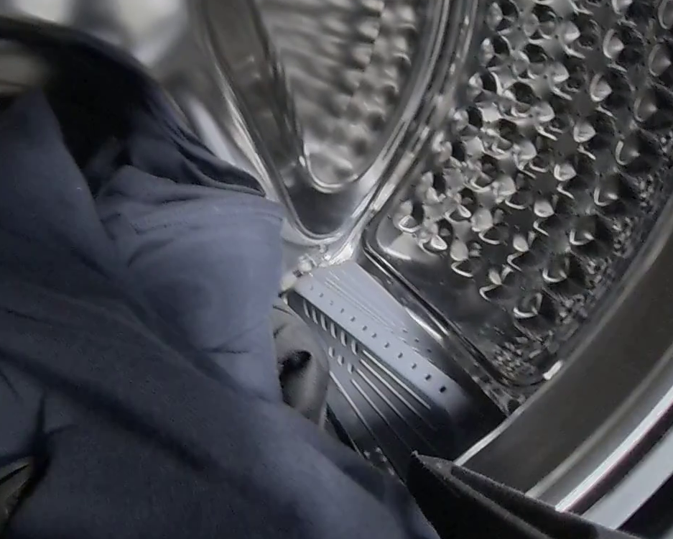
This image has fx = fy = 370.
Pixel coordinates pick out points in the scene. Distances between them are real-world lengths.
[INFO] Euclidean distance the spot at pixel (x=345, y=320) to the spot at pixel (x=521, y=465): 13 cm
[INFO] Euclidean distance the spot at pixel (x=289, y=129) to the spot at pixel (x=535, y=158): 16 cm
[INFO] Euclidean distance the spot at pixel (x=511, y=112) to the spot at pixel (x=228, y=71): 19 cm
[INFO] the spot at pixel (x=228, y=71) camera distance: 17 cm
[INFO] the spot at pixel (x=354, y=364) distance to camera: 22 cm
[INFO] the spot at pixel (x=535, y=158) distance from lens: 24 cm
[INFO] the spot at pixel (x=289, y=129) distance to camera: 23 cm
[INFO] depth at the spot at pixel (x=521, y=465): 12 cm
